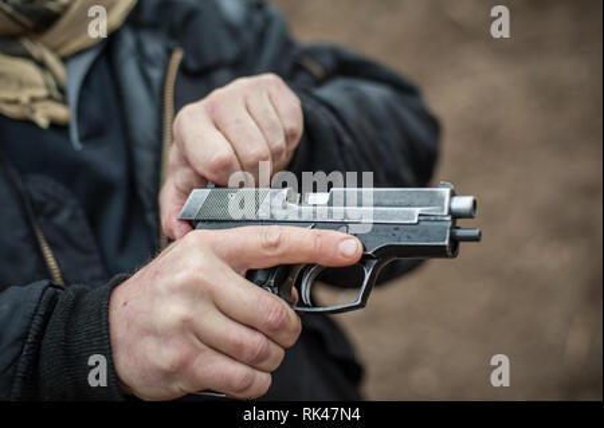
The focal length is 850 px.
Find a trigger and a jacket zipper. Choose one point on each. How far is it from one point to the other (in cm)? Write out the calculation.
Trigger: pixel (309, 282), depth ≈ 55.4 cm
Jacket zipper: pixel (168, 124), depth ≈ 67.6 cm
Gap across the image ≈ 16.1 cm
Depth gap = 67.6 - 55.4 = 12.2 cm
Distance = √(gap across the image² + depth gap²) = √(16.1² + 12.2²) = 20.2 cm
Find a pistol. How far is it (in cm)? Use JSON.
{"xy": [348, 215], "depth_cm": 53.2}
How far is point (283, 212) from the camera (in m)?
0.54
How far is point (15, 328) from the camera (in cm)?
52.5
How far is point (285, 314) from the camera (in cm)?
52.3
